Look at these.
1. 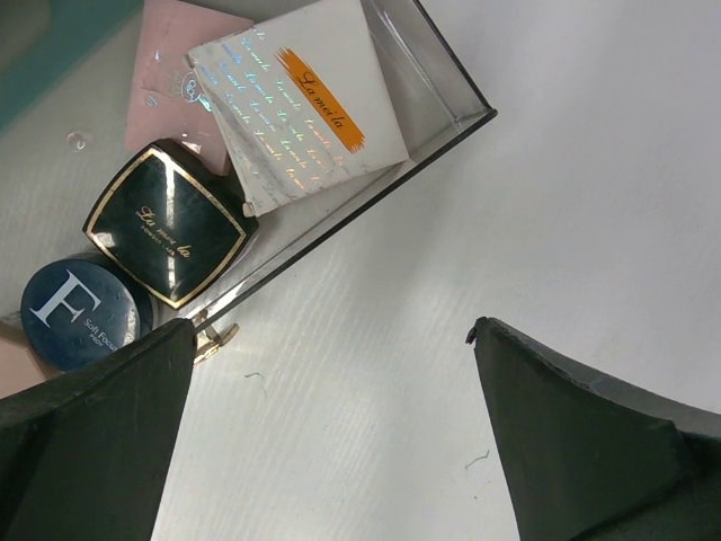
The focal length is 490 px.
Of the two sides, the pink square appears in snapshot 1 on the left.
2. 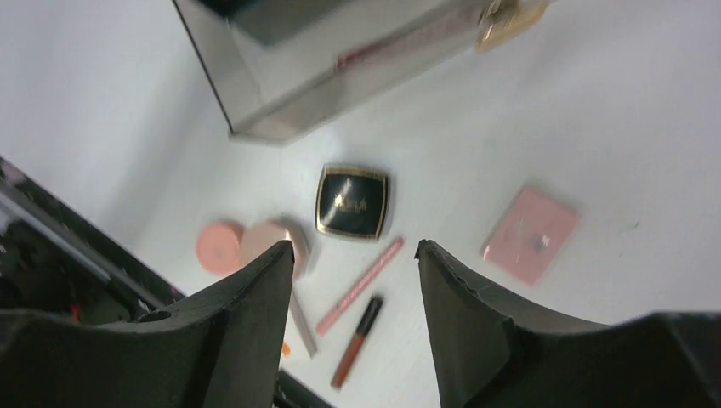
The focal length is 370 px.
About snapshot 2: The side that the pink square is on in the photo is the right.
